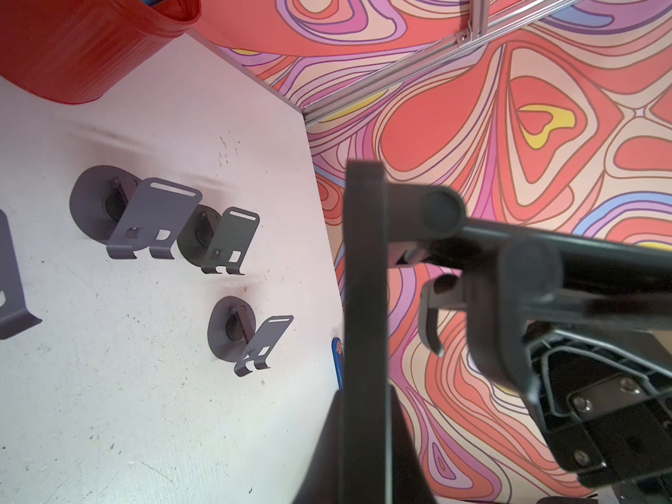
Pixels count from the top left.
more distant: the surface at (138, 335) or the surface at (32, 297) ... the surface at (138, 335)
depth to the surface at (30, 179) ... 26 centimetres
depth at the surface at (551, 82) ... 56 centimetres
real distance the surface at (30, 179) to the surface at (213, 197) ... 19 centimetres
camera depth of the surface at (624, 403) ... 14 centimetres
